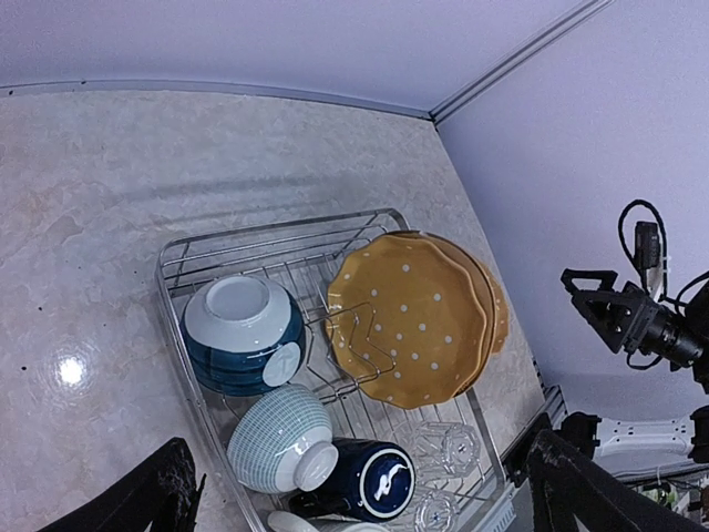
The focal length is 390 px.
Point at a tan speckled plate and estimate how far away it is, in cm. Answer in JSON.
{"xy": [410, 329], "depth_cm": 42.6}
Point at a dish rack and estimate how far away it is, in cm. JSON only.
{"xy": [301, 254], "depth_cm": 51.0}
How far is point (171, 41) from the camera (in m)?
0.42
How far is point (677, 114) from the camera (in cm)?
54.1
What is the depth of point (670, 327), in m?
0.35
